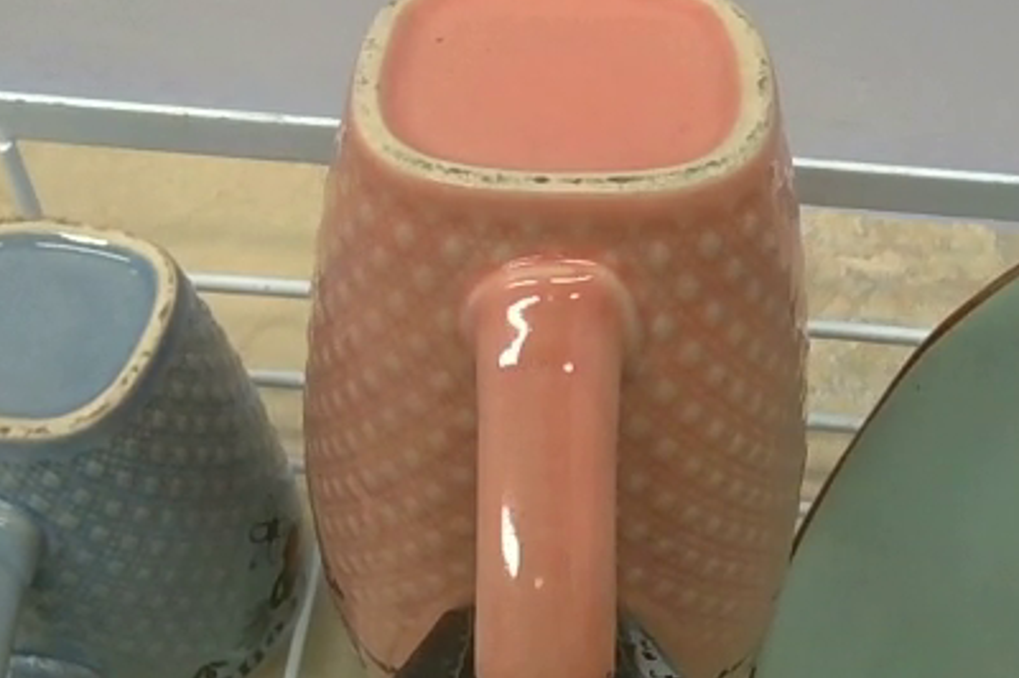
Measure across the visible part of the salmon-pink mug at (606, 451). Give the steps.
Physical size: about 6.6 cm
Opposite edges: (306, 451), (803, 451)
Apparent size = 803 - 306 = 497 px
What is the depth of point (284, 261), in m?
0.327
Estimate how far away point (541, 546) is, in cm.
11.1
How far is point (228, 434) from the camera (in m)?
0.186
